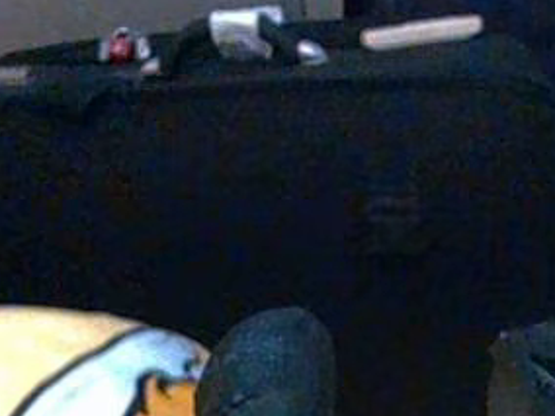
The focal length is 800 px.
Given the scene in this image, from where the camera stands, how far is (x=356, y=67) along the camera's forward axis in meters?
0.787

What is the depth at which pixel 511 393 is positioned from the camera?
0.088 metres

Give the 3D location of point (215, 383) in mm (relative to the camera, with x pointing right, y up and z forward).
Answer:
(-6, -18, 83)

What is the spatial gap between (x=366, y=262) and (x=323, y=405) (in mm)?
738

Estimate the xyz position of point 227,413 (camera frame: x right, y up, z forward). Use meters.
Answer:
(-0.005, -0.019, 0.074)

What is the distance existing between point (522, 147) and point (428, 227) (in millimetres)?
118

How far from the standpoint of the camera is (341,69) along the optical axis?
2.576 ft

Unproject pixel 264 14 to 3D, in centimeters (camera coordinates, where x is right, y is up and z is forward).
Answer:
(-1.1, 19.6, 85.1)

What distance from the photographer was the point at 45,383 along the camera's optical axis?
1.253 ft

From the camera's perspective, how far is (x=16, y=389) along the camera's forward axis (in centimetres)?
37.6

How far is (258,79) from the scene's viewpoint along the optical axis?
0.783 meters

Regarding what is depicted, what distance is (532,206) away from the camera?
2.510 ft

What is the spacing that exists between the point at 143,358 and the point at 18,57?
0.649 meters

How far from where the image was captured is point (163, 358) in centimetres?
42.6

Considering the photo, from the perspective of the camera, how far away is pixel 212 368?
90mm
